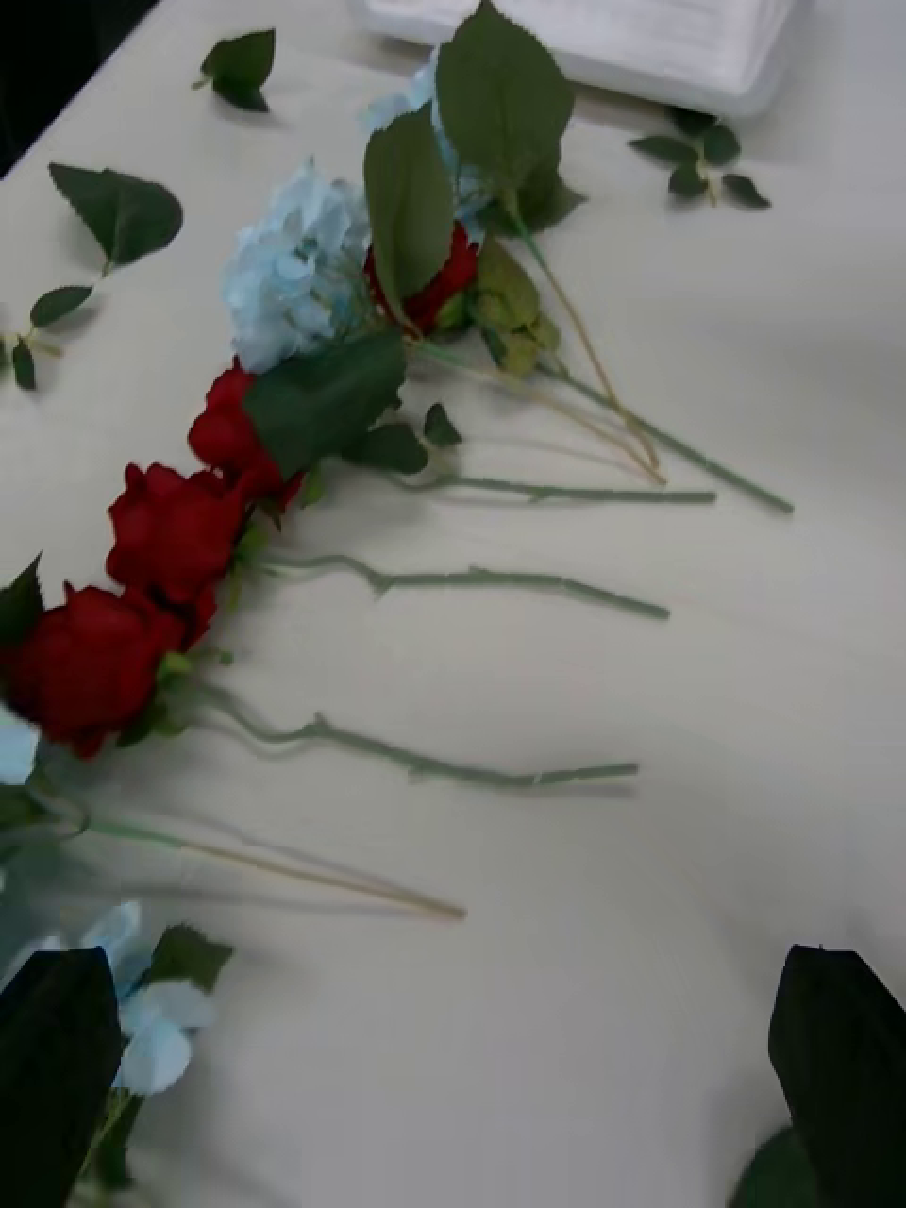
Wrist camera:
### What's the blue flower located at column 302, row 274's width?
About 0.076 m, judging by the image.

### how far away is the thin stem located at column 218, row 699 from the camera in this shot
The depth is 0.389 m.

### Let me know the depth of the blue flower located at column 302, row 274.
The blue flower located at column 302, row 274 sits about 0.378 m away.

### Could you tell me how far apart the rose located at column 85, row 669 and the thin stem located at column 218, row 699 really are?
Just about 0.073 m.

